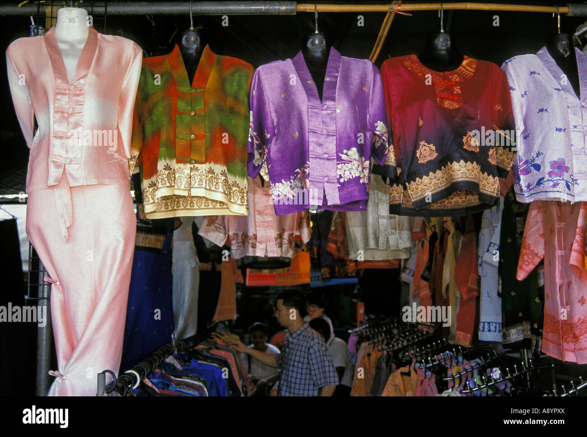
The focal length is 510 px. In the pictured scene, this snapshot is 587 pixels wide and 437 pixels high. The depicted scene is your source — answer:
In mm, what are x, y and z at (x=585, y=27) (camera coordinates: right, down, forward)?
(1726, -1129, 3006)

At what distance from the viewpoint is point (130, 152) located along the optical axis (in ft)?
8.66

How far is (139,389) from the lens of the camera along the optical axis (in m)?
3.01

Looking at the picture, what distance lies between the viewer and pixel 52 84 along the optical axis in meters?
2.46

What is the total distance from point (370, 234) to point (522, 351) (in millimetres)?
1403

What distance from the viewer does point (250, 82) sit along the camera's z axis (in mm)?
2904

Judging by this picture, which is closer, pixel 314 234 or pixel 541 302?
pixel 541 302

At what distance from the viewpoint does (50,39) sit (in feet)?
8.34

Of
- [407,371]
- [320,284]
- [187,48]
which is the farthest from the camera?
[320,284]

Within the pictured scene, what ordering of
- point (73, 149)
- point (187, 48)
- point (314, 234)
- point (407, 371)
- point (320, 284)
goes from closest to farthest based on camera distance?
point (73, 149) < point (187, 48) < point (407, 371) < point (314, 234) < point (320, 284)

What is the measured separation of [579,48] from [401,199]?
1.56 m

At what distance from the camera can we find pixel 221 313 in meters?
5.32

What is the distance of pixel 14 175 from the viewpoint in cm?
454

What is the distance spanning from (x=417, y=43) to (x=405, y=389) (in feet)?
10.7

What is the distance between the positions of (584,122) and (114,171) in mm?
2511

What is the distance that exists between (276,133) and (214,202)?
51cm

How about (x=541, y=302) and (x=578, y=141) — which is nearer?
(x=578, y=141)

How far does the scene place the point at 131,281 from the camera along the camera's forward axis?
11.7ft

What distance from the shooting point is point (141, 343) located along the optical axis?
360 centimetres

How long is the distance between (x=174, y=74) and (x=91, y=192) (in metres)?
0.83

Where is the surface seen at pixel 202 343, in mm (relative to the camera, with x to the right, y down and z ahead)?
(-790, 1089, 4441)

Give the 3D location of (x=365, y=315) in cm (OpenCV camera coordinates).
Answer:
(115, 155, 811)

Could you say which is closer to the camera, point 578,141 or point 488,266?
point 578,141
